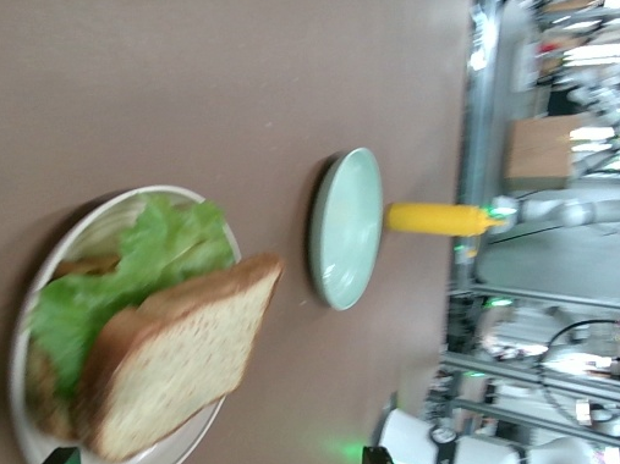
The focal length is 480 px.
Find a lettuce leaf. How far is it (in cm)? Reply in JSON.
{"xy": [174, 244], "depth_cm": 29.3}
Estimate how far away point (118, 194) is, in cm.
30.0
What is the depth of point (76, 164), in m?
0.27
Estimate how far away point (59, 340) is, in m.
0.24
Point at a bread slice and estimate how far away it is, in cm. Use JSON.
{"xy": [166, 357], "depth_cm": 25.4}
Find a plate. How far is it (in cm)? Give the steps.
Position in the image: (345, 226)
Edges: (335, 308), (355, 149)
Apparent size = sqrt((355 - 335)**2 + (308 - 149)**2) = 160 px
Physical size ~ 19.8 cm
Depth = focal length * physical size / apparent size = 480 * 19.8 / 160 = 59.4 cm
